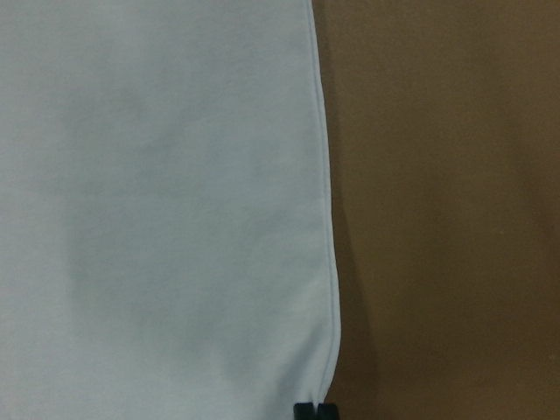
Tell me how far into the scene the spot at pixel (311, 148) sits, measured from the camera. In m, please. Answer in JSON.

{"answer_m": 0.167}

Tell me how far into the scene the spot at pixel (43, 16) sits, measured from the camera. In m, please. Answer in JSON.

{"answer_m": 0.173}

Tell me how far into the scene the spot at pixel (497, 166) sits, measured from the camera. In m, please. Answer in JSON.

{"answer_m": 0.165}

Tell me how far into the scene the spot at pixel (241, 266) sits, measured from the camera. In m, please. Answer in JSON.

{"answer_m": 0.165}

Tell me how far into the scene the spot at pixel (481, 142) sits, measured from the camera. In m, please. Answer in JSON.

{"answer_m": 0.165}

